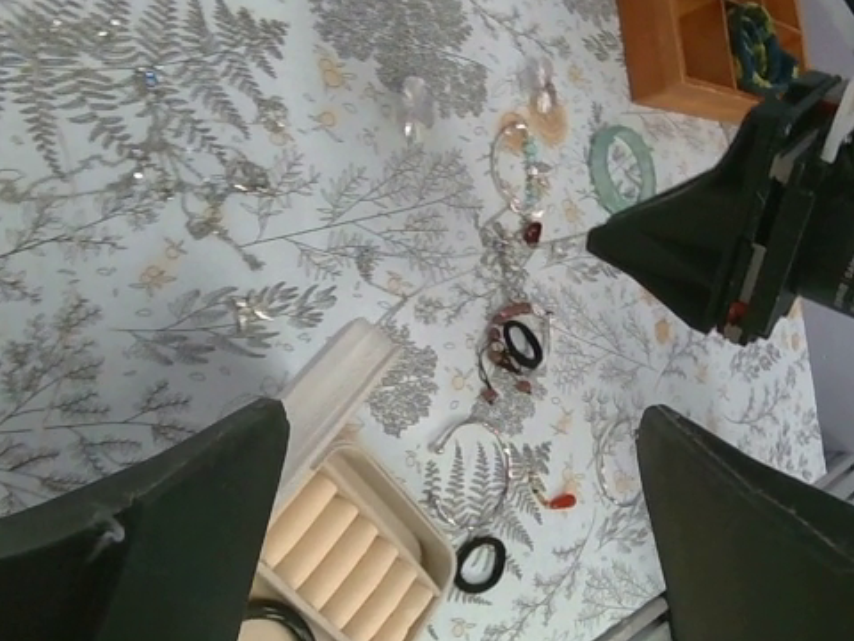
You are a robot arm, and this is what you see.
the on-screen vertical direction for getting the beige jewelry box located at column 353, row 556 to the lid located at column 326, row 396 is up
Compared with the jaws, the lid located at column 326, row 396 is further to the left in the image.
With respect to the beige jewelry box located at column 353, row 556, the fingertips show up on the right side of the frame.
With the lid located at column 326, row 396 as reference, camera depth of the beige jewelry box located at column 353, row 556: farther.
